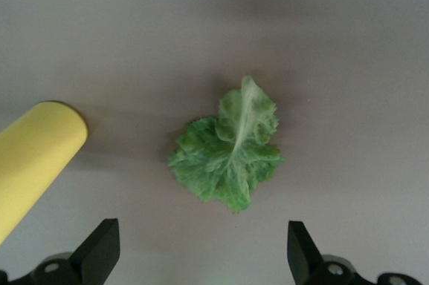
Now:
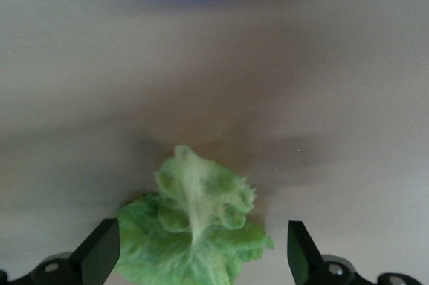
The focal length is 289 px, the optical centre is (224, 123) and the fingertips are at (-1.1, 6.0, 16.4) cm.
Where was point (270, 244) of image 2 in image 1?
[281, 161]
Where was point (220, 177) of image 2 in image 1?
[263, 101]
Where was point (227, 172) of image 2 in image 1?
[268, 98]
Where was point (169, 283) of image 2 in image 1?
[208, 185]
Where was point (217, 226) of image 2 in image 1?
[251, 141]
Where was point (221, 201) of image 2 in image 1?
[259, 120]
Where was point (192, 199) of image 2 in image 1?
[245, 111]
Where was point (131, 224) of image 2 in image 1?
[194, 135]
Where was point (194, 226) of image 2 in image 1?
[239, 134]
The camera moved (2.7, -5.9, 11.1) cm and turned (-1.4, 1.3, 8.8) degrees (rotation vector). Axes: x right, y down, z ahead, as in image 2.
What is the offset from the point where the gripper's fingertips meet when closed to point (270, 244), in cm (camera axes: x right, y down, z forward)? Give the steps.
Match in image 1: (281, 161)
Lens distortion: small
Without the rotation = (281, 161) rotated by (1.4, -1.3, -8.8) degrees = (279, 145)
Shift in y = 145 - 244 = -99 px
Pixels from centre = 145 - 123 = 22 px
Depth = (focal length * move down - pixels from centre * move ahead) / shift = (289 * (-5.9) - 22 * 11.1) / (-99) = (-1705.1 - 244.2) / (-99) = -1949.3 / (-99) = 19.7 cm
Right of the camera: about 3.1 cm
Down from the camera: about 8.4 cm
From the fingertips = (right, down, depth) - fingertips = (3.1, 8.4, 19.7) - (-1.1, 6.0, 16.4) = (4.2, 2.4, 3.3) cm
Between the fingers? no
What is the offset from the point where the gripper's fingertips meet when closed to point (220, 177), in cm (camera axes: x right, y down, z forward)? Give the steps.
Match in image 1: (263, 101)
Lens distortion: small
Without the rotation = (263, 101) rotated by (1.4, -1.3, -8.8) degrees = (252, 89)
Shift in y = 89 - 177 = -88 px
Pixels from centre = 89 - 123 = -34 px
Depth = (focal length * move down - pixels from centre * move ahead) / shift = (289 * (-5.9) - (-34) * 11.1) / (-88) = (-1705.1 - (-377.4)) / (-88) = -1327.7 / (-88) = 15.1 cm
Right of the camera = (x - centre x) * depth / focal length = (220 - 224) * 15.1 / 289 = -0.2 cm
Down from the camera = (y - centre y) * depth / focal length = (177 - 123) * 15.1 / 289 = 2.8 cm
From the fingertips = (right, down, depth) - fingertips = (-0.2, 2.8, 15.1) - (-1.1, 6.0, 16.4) = (0.9, -3.2, -1.3) cm
Between the fingers? no
